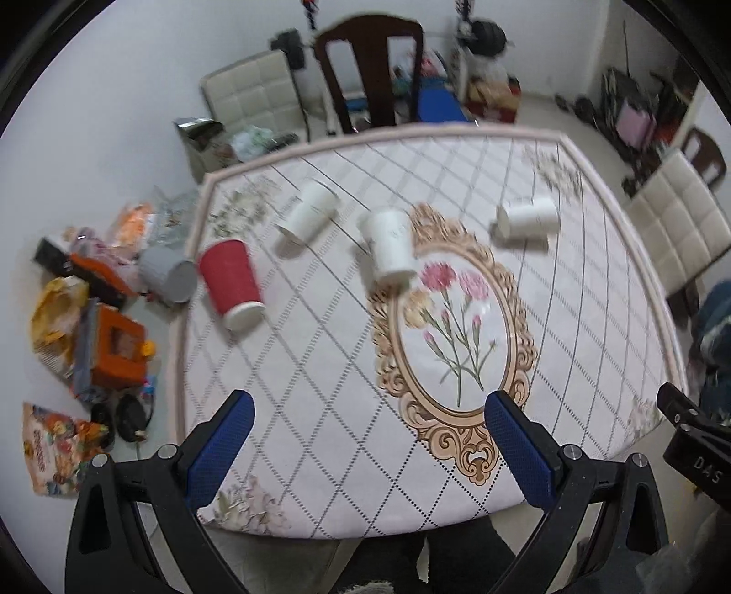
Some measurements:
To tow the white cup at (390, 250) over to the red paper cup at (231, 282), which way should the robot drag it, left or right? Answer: left
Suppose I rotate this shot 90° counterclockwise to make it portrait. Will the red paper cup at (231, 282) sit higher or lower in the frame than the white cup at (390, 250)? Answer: lower
